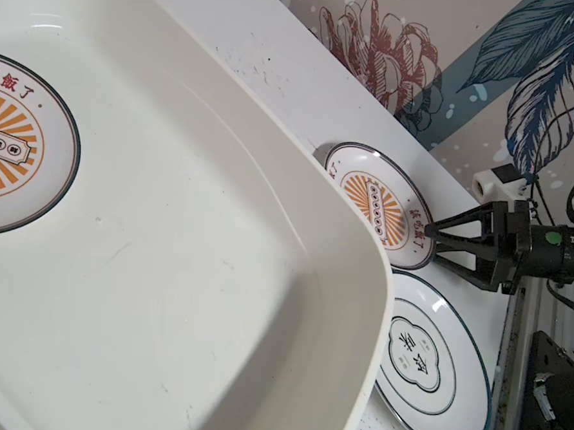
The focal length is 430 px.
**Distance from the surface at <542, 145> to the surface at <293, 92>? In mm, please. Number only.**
402

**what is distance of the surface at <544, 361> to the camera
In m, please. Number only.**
0.648

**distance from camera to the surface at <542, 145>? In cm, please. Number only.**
77.8

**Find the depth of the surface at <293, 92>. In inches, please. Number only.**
25.5

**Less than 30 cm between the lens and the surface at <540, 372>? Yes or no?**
no

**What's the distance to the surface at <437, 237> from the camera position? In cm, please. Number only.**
59.1

